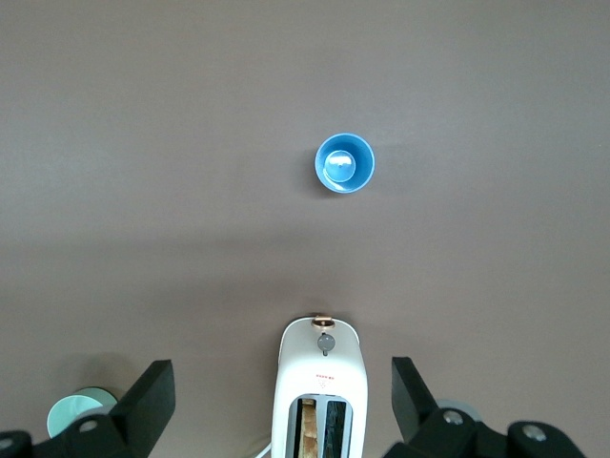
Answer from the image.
what depth is point (472, 68) at
I need it in inches. Leave out the unit.
Answer:
23.3
Tell me if point (238, 218) is nearer to the camera than 60 inches. Return a boolean.
Answer:
true
What's the distance from my viewpoint to point (505, 160)? I need it in inches. Leave out the unit.
Answer:
24.0
For this image, determine the depth of point (416, 149). I need it in inches. Leave out the unit.
Answer:
24.2
i need the depth for point (560, 305)
I need it in inches. Leave out the unit.
Answer:
25.2
depth from camera for point (25, 192)
I need it in inches. Leave out the unit.
Answer:
25.2
Give me the range from the camera to point (273, 105). I need it in inches. Leave out the unit.
Answer:
24.0
